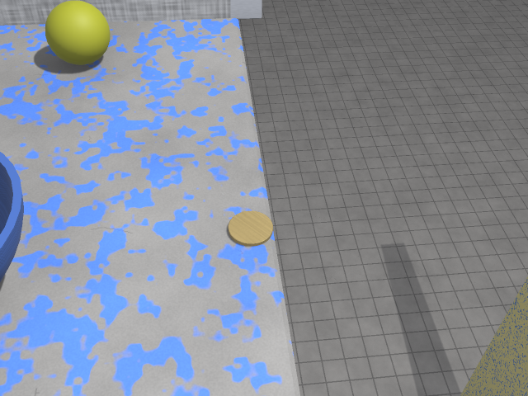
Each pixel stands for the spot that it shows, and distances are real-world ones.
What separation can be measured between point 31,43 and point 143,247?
18.8 cm

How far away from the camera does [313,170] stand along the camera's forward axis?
1.514 metres

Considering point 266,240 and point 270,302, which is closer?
point 270,302

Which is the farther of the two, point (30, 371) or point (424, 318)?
point (424, 318)

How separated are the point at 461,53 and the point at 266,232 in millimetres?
1939

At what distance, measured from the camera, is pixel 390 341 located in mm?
1145

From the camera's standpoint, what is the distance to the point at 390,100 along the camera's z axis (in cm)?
175.7

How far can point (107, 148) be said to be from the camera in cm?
27.7

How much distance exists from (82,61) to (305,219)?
1.091m

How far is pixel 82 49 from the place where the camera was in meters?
0.311

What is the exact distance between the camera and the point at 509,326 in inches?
27.54

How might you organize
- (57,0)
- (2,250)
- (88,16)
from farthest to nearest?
1. (57,0)
2. (88,16)
3. (2,250)

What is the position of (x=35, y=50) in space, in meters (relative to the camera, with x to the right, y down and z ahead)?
(-0.138, -0.089, 0.341)

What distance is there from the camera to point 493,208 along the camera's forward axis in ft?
4.677

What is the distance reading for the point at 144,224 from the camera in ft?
0.792

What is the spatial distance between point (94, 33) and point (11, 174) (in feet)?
0.434

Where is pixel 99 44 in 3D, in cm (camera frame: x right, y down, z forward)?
(-9.2, -8.6, 31.5)

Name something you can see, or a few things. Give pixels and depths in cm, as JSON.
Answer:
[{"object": "coin", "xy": [250, 228], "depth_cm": 23.8}]
